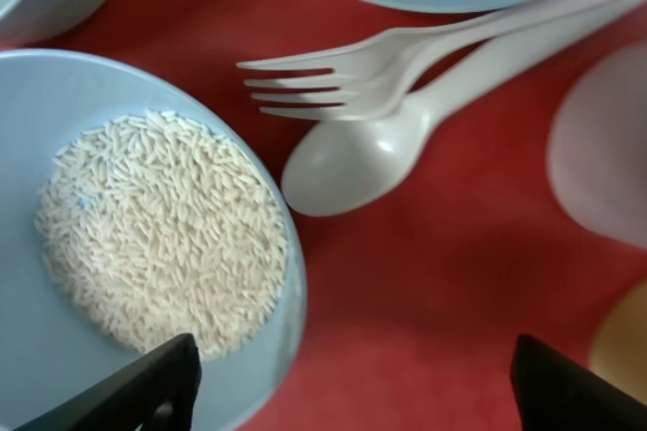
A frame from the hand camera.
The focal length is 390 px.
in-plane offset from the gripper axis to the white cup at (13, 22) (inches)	3.3 left; 2.9 up
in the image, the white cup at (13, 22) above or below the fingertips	above
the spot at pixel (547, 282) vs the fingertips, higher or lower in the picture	higher
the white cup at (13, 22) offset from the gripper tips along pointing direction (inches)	1.4
